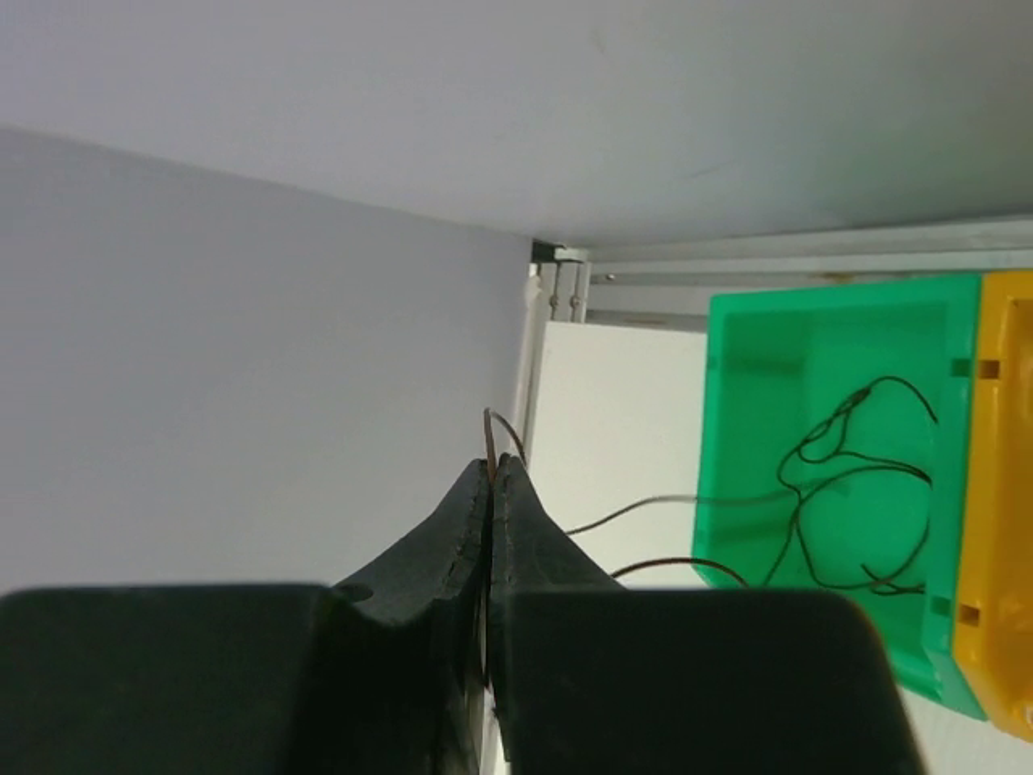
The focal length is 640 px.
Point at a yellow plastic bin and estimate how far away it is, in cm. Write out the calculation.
Location: (995, 573)
Opposite edges: (992, 275), (992, 720)
Apparent size = 720 − 275 = 445 px
Physical size ≈ 16.4 cm
Distance from the camera = focal length × physical size / apparent size = 640 × 16.4 / 445 = 23.6 cm
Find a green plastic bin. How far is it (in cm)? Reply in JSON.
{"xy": [791, 351], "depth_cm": 34.4}
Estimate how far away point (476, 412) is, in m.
0.59
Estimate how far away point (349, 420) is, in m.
0.52
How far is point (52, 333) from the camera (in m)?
0.39
